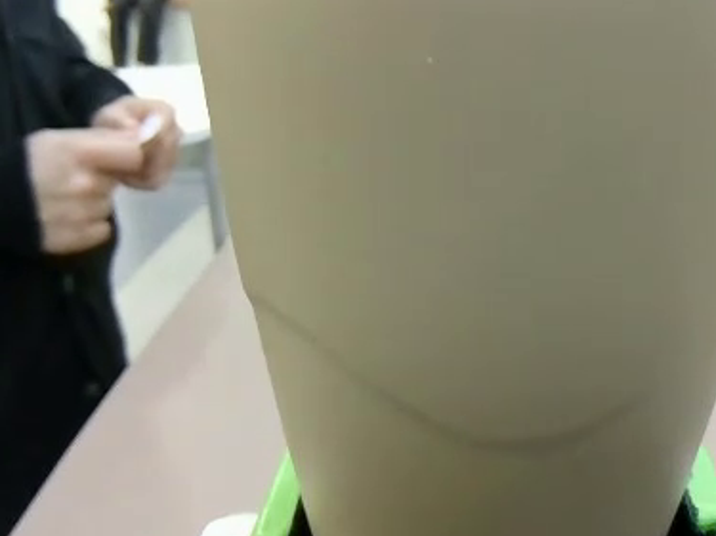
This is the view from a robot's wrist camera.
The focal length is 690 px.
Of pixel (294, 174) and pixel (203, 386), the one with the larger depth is pixel (203, 386).
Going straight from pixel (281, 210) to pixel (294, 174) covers 5 mm.
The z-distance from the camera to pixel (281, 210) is 70 mm.
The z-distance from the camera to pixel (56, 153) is 432 mm.
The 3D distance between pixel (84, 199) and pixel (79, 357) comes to 177 mm.
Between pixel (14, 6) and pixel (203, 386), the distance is 361 mm.
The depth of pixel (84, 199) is 443 mm.
